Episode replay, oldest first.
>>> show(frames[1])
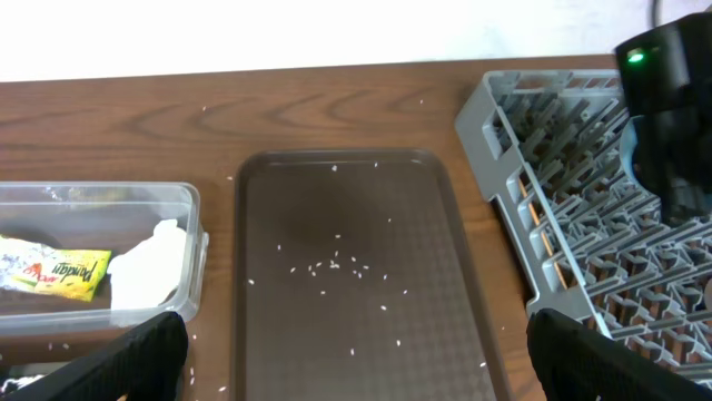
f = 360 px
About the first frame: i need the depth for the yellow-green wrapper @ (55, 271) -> ~39.0 centimetres
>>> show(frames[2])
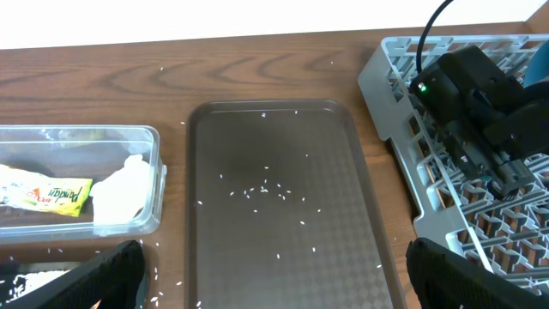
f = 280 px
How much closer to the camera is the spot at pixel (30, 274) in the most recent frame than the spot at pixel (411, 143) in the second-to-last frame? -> 21.7 centimetres
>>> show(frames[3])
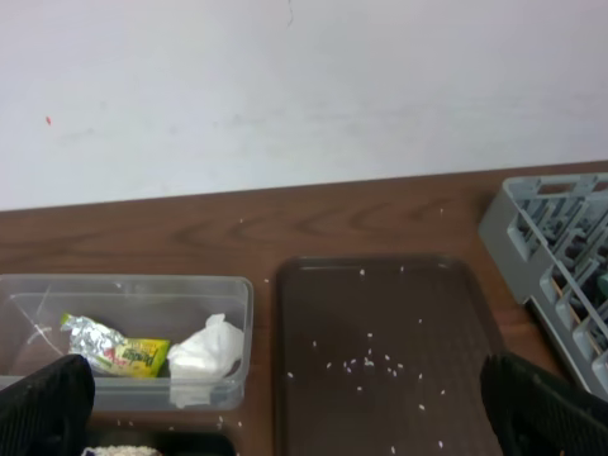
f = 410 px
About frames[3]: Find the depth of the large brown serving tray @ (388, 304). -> ~58.7 centimetres
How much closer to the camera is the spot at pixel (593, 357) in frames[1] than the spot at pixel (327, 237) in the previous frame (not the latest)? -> 35.7 centimetres
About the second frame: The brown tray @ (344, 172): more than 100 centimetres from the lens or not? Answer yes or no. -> no
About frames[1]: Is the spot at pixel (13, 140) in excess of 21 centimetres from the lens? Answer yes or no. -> yes
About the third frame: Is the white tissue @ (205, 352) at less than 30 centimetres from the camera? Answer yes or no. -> no
